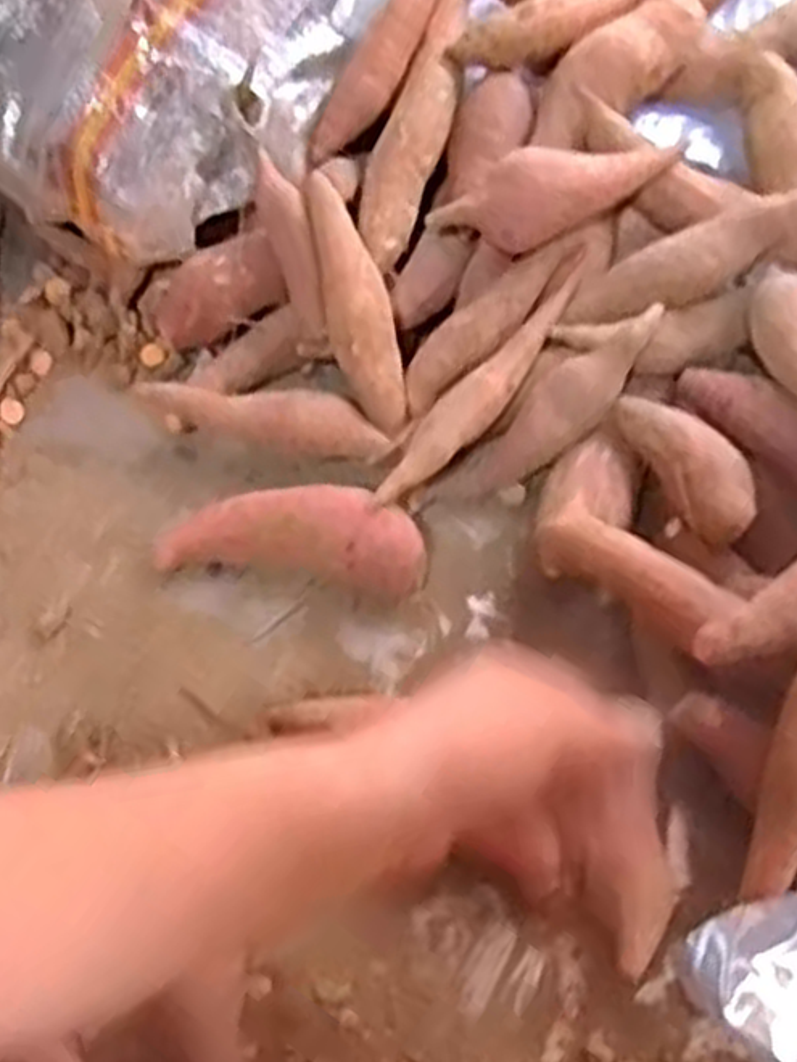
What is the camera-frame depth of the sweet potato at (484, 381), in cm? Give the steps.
Opposite edges: (587, 272), (375, 495)
Physical size across the line of sight: about 17.4 cm
Size in the image = sqrt((587 - 375)^2 + (495 - 272)^2) = 308 px
Focal length: about 1160 px
Depth = focal length * physical size / size in the image = 1160 * 17.4 / 308 = 65.5 cm
